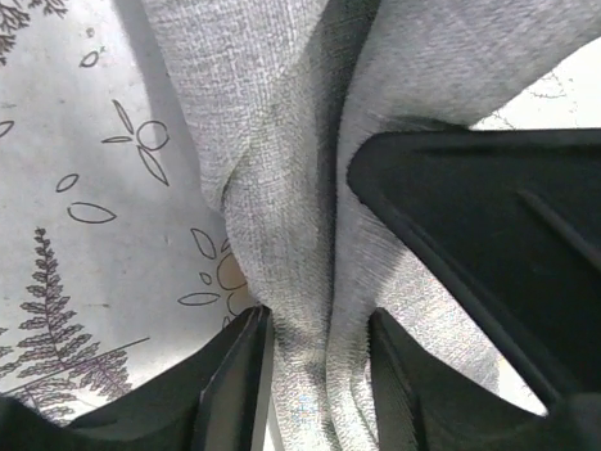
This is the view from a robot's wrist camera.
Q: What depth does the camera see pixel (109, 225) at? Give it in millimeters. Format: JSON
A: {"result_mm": 120}
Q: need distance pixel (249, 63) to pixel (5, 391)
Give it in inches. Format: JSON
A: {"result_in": 3.3}
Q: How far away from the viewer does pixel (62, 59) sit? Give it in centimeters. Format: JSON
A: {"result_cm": 10.6}
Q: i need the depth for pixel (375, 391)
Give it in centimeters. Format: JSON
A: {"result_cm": 12.6}
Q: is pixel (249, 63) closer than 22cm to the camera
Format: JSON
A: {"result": true}
